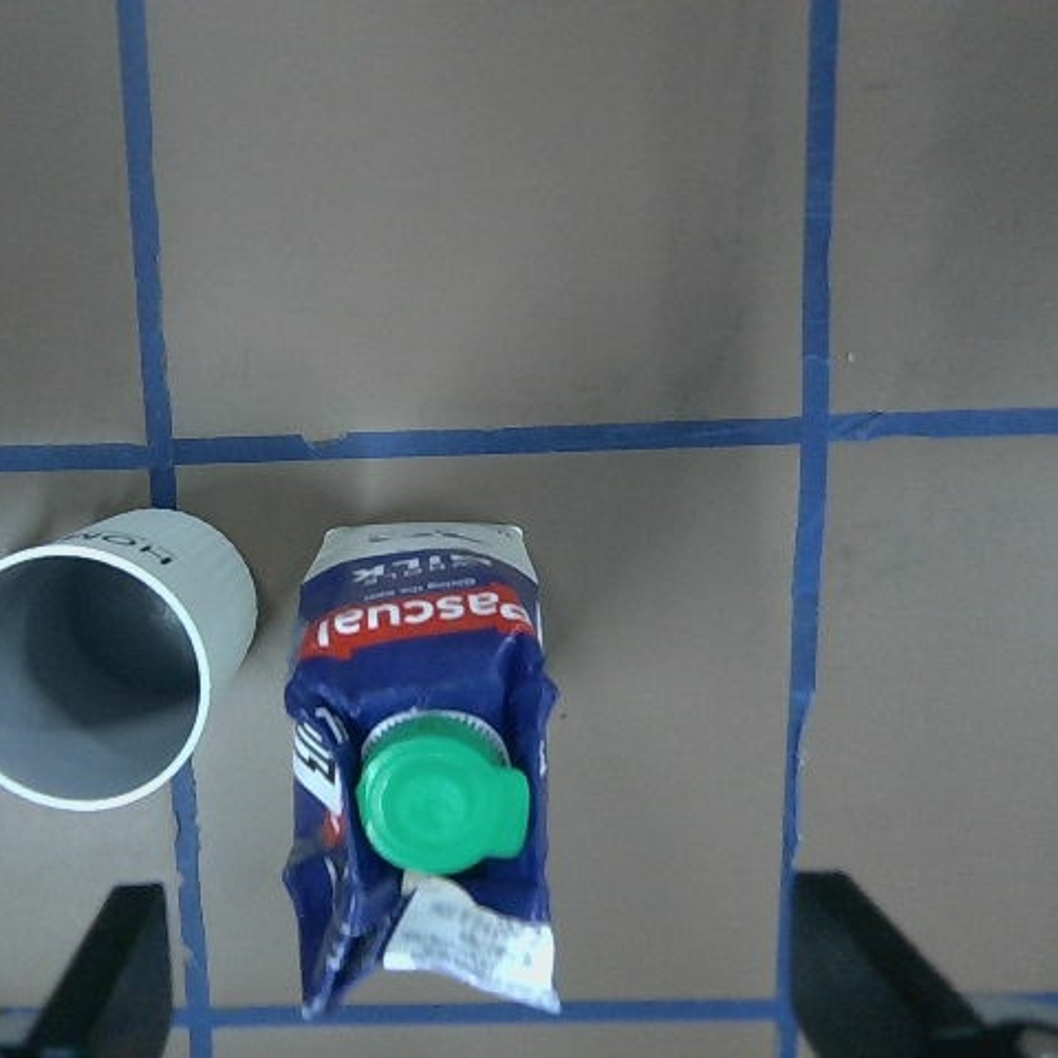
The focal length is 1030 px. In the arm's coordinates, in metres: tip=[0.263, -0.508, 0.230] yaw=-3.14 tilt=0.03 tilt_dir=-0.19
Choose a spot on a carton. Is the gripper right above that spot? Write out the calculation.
Carton: pixel (422, 770)
Going straight down, the gripper lands at: (460, 747)
Gap right in the picture ≈ -0.008 m
Gap up in the picture ≈ -0.005 m
Picture right, in the arm's axes = (cos(yaw), sin(yaw)) = (cos(-3.14), sin(-3.14)) = (-1.000, -0.002)
Picture up, in the arm's axes = (-sin(yaw), cos(yaw)) = (0.002, -1.000)
Move = gap right × picture right + gap up × picture up = -0.008 × (-1.000, -0.002) + (-0.005) × (0.002, -1.000) = (0.008, 0.005) m
Target = tip + move = (0.263, -0.508) + (0.008, 0.005) = (0.271, -0.503) m
Distance to move = √(0.008² + 0.005²) = 0.009 m
Lined up (within 0.02 m)? 0.009 < 0.02, so yes
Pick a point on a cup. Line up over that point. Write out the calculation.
Cup: pixel (73, 673)
Going straight down, the gripper lands at: (460, 747)
Gap right in the picture ≈ -0.142 m
Gap up in the picture ≈ -0.018 m, after correcting for the viewing angle (in raw pixels, the point is above the landing spot)
Picture right, in the arm's axes = (cos(yaw), sin(yaw)) = (cos(-3.14), sin(-3.14)) = (-1.000, -0.002)
Picture up, in the arm's axes = (-sin(yaw), cos(yaw)) = (0.002, -1.000)
Move = gap right × picture right + gap up × picture up = -0.142 × (-1.000, -0.002) + (-0.018) × (0.002, -1.000) = (0.142, 0.018) m
Target = tip + move = (0.263, -0.508) + (0.142, 0.018) = (0.405, -0.490) m
Distance to move = √(0.142² + 0.018²) = 0.143 m
Already lined up (within 0.02 m)? 0.143 ≥ 0.02, so no
